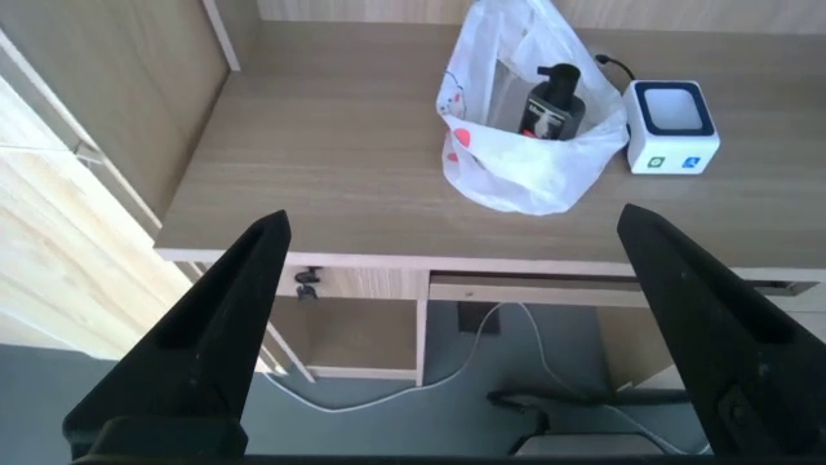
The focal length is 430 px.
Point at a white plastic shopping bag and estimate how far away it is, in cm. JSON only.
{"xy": [516, 142], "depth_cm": 45.0}
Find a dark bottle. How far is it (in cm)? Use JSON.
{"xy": [553, 107], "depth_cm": 47.4}
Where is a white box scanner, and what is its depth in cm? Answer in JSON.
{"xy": [669, 123], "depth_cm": 52.0}
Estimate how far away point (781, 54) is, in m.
0.702
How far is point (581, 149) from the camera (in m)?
0.464
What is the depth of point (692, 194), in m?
0.533
